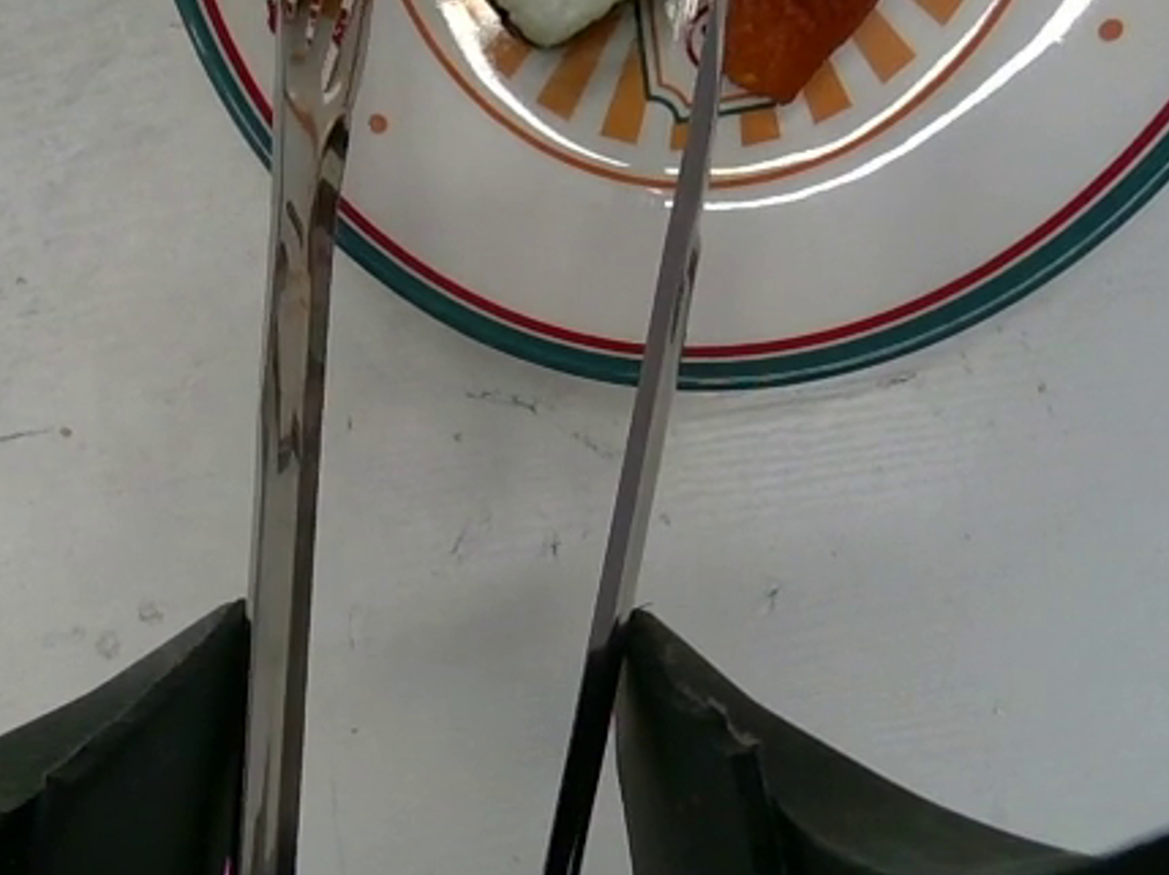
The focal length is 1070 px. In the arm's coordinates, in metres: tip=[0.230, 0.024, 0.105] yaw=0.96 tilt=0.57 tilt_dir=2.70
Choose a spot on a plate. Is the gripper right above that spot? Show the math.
Plate: at (1088, 4)
Where the gripper would land: (499, 448)
Offset right in the image ≈ 0.106 m
Offset up in the image ≈ 0.090 m
Image right, in the arm's axes = (cos(yaw), sin(yaw)) = (cos(0.96), sin(0.96)) = (0.574, 0.819)
Image up, in the arm's axes = (-sin(yaw), cos(yaw)) = (-0.819, 0.574)
Move = offset right × image right + offset up × image up = 0.106 × (0.574, 0.819) + 0.090 × (-0.819, 0.574) = (-0.013, 0.138) m
Target = tip + move = (0.230, 0.024) + (-0.013, 0.138) = (0.217, 0.162) m
Length of the move = √((-0.013)² + 0.138²) = 0.139 m
Lined up (within 0.02 m)? 0.139 ≥ 0.02, so no
